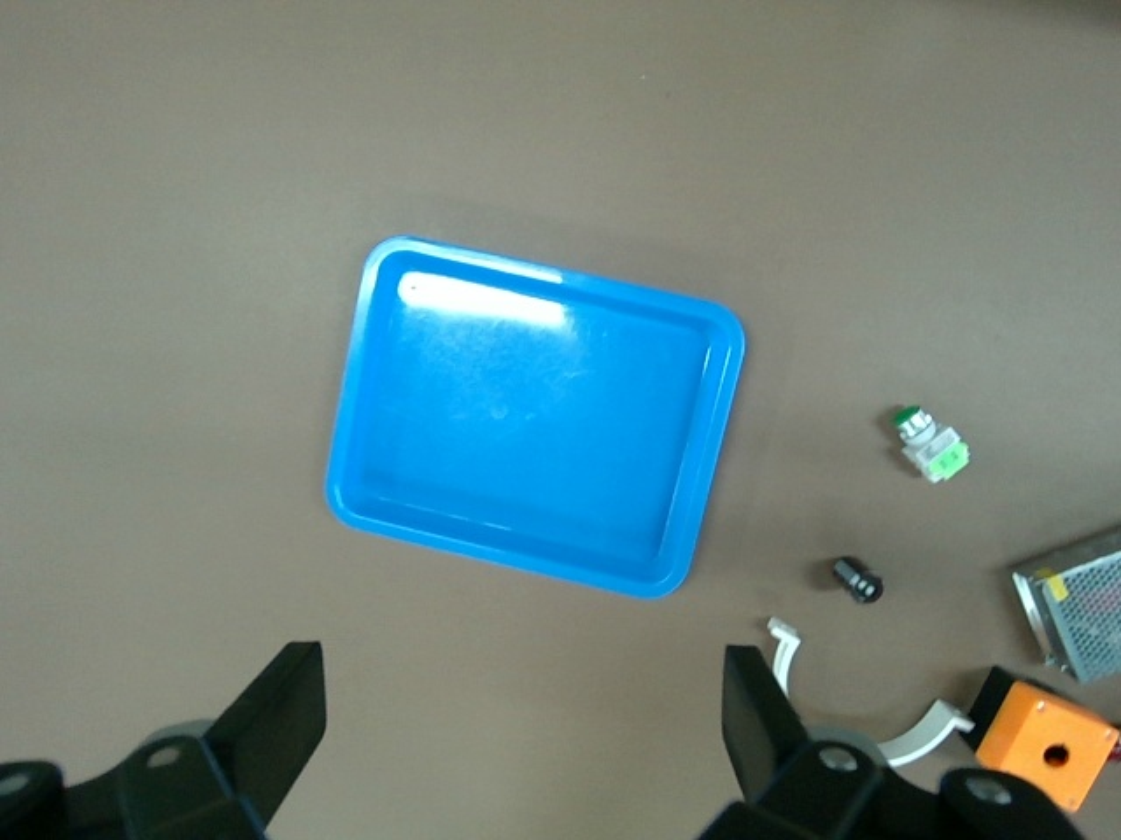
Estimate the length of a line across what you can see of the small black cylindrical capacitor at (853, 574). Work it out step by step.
Physical size ≈ 4.6 cm
Edges: (838, 559), (878, 599)
Apparent size = sqrt((878 - 838)^2 + (599 - 559)^2) = 57 px
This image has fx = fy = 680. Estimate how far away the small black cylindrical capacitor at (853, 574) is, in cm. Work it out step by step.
Depth = focal length * physical size / apparent size = 680 * 4.6 / 57 = 54.9 cm
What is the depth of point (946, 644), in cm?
61.9
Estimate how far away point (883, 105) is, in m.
0.568
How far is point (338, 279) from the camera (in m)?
0.618
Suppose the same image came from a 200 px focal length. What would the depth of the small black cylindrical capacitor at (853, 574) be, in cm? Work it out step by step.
Depth = focal length * physical size / apparent size = 200 * 4.6 / 57 = 16.1 cm
